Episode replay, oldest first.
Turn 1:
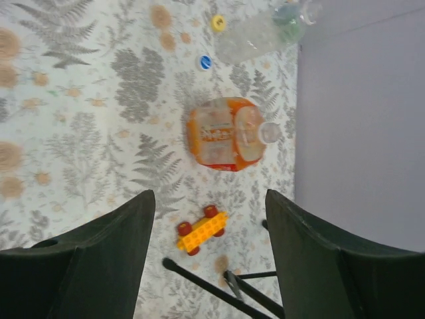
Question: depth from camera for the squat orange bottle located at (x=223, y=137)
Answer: 40.9 centimetres

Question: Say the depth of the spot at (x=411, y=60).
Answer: 47.1 centimetres

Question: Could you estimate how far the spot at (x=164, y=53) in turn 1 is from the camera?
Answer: 45.9 centimetres

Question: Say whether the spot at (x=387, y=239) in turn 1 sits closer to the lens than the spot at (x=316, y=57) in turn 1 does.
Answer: yes

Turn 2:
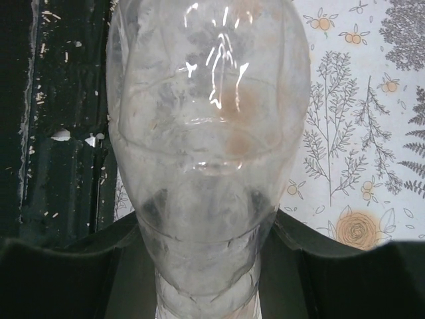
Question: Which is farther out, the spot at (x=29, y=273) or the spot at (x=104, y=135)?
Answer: the spot at (x=104, y=135)

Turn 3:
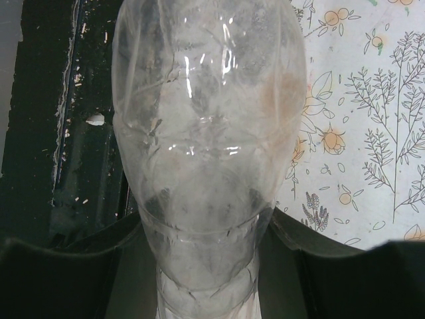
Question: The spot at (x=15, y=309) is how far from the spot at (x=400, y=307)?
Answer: 5.2 centimetres

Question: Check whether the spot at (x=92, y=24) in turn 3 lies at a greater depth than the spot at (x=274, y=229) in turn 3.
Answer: yes

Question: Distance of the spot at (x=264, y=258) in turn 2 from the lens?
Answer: 10.2 centimetres

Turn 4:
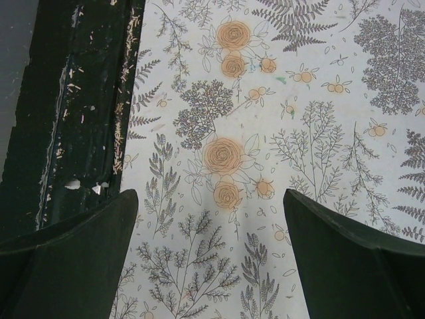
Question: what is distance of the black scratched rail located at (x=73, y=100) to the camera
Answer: 31.2 centimetres

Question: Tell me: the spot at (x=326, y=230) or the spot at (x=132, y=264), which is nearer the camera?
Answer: the spot at (x=326, y=230)

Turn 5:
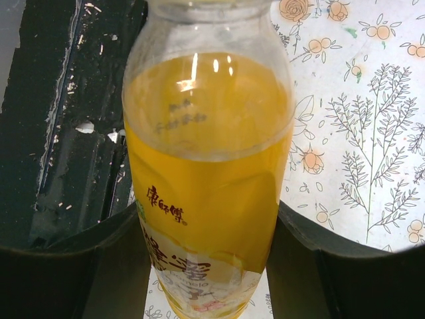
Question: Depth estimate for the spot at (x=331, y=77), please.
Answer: 23.0 centimetres

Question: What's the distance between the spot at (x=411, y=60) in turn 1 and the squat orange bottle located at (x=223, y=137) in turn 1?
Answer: 38.2 centimetres

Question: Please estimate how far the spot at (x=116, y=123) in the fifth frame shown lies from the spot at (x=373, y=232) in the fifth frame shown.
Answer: 24.6 centimetres

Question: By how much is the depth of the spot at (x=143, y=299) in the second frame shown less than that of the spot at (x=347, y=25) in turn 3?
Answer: 12.9 centimetres

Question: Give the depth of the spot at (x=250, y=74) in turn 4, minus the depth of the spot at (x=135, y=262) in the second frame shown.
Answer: 21.5 centimetres

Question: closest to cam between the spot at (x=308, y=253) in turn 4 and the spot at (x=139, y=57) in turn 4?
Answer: the spot at (x=308, y=253) in turn 4

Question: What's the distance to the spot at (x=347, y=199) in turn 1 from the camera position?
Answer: 58.8 centimetres

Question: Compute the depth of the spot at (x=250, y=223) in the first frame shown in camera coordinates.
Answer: 60.2 centimetres

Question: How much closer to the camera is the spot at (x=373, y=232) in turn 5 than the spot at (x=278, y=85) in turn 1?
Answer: 40.6 centimetres

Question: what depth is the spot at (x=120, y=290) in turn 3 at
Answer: 6.5 centimetres

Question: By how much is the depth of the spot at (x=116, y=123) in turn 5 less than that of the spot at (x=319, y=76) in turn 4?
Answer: 4.1 centimetres

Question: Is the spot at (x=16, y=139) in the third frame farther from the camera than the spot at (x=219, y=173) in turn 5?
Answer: yes

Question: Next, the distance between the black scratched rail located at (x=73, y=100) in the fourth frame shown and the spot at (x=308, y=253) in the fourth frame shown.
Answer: 31.1 centimetres

